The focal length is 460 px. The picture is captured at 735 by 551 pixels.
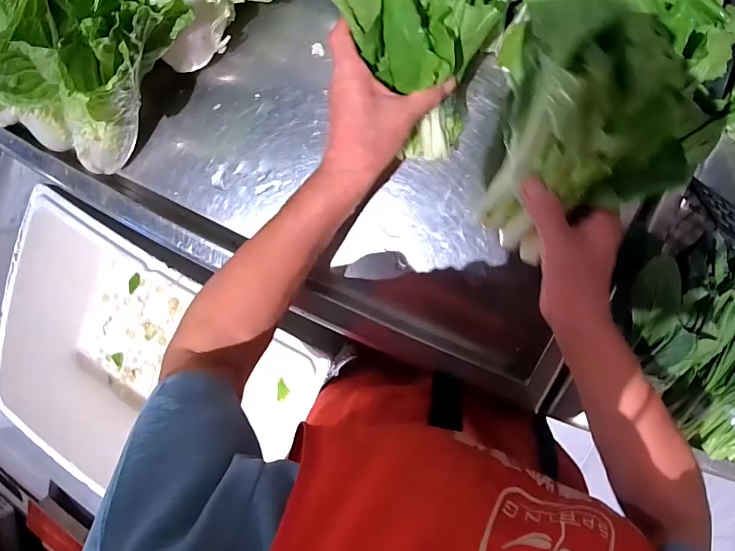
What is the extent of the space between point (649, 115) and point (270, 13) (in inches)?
17.08

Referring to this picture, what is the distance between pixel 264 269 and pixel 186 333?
0.082m

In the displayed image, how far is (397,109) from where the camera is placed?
34.0 cm

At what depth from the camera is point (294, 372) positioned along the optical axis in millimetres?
600

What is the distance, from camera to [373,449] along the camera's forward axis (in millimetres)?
261

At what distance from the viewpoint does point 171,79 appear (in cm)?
47.8

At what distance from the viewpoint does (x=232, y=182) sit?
1.612 ft

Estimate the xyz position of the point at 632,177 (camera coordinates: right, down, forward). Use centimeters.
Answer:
(18.3, -7.1, 27.8)

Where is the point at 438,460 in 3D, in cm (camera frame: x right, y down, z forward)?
(4.0, 11.0, 25.5)

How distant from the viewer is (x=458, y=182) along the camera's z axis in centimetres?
46.8

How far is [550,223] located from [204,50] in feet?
1.262

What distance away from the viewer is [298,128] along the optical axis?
0.474 m

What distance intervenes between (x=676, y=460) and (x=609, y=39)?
0.308 meters

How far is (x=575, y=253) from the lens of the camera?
0.991 feet

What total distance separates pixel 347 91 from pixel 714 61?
12.14 inches

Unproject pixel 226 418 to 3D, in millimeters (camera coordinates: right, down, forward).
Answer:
(-97, 93, 287)

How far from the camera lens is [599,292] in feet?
0.998
